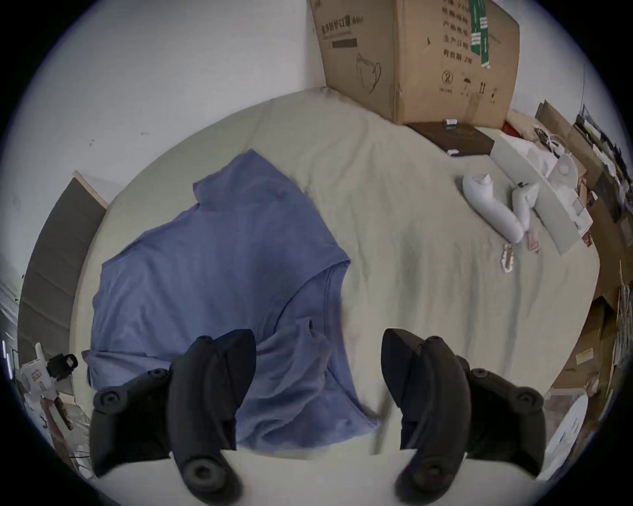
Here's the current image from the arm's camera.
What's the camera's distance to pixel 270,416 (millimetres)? About 133 millimetres.
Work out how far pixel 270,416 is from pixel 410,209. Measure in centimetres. About 29.4 centimetres.
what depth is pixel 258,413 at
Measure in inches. About 5.3 inches.
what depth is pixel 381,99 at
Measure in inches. About 14.3 inches.
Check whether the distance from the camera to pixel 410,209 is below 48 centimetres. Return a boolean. True
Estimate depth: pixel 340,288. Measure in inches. About 7.7 inches.
